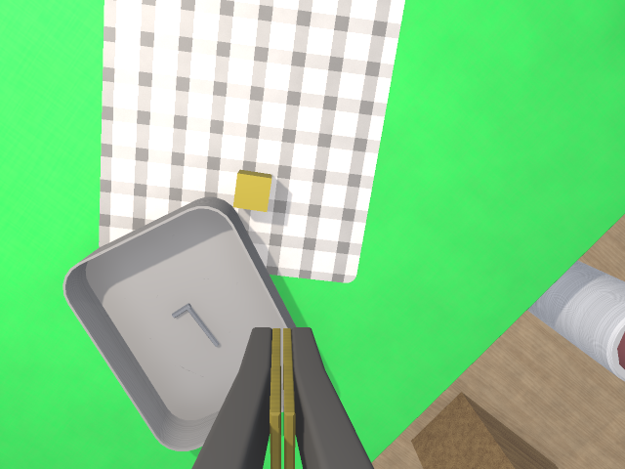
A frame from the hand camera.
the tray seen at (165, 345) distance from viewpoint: 43.6 cm
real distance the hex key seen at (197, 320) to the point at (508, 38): 38.2 cm
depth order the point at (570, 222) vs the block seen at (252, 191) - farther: the point at (570, 222)
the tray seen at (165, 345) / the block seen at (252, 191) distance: 18.8 cm
